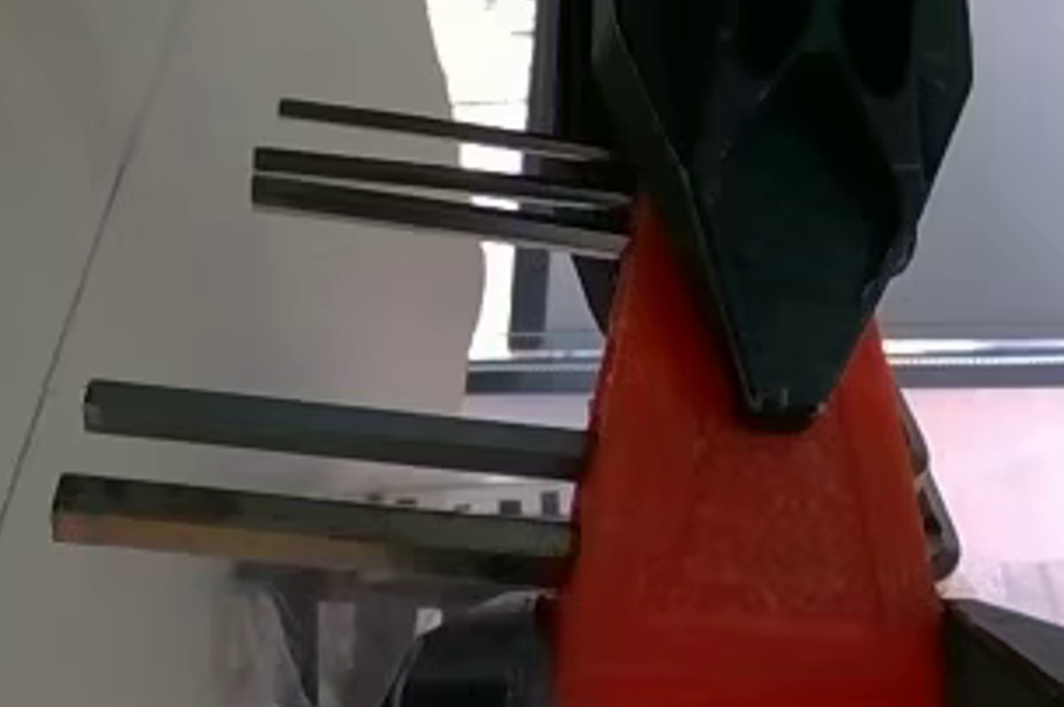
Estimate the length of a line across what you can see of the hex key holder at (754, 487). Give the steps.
Physical size: about 2.3 cm
Edges: (582, 479), (914, 496)
Apparent size = sqrt((914 - 582)^2 + (496 - 479)^2) = 332 px
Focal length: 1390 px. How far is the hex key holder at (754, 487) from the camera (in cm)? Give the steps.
Depth = focal length * physical size / apparent size = 1390 * 2.3 / 332 = 9.6 cm
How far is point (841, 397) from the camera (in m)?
0.101
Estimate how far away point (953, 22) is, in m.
0.095
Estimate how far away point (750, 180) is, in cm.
9.7
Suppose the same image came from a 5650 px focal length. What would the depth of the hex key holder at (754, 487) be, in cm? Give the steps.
Depth = focal length * physical size / apparent size = 5650 * 2.3 / 332 = 39.1 cm
